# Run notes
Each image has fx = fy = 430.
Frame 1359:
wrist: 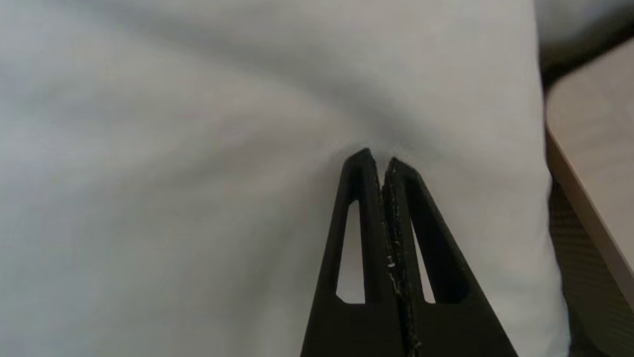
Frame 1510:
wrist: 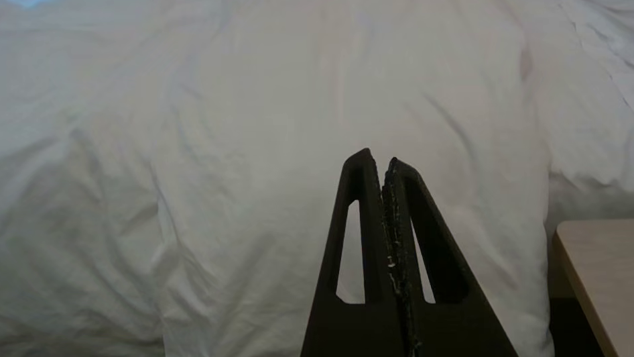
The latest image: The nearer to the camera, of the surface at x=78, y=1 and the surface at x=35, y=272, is the surface at x=35, y=272.
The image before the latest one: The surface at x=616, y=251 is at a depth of 19.0 cm.
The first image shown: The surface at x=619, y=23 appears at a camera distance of 23.0 cm.
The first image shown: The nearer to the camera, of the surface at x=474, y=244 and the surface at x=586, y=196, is the surface at x=474, y=244.
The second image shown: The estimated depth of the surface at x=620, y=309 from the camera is 36.1 cm.
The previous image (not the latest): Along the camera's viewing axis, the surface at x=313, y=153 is 16.2 cm out.
